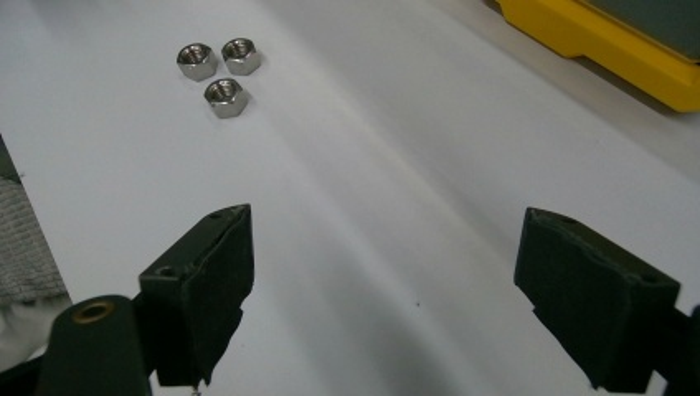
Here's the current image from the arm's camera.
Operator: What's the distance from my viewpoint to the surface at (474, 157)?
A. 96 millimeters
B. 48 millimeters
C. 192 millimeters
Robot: C
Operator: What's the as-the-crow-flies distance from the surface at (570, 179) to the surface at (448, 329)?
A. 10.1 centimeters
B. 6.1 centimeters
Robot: A
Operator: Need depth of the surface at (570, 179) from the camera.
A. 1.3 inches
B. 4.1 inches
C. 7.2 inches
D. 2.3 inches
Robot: C
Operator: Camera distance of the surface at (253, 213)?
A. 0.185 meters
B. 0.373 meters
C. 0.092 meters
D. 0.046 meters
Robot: A
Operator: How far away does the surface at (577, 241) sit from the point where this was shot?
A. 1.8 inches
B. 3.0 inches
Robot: B
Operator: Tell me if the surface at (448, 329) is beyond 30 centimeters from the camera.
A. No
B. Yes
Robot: A
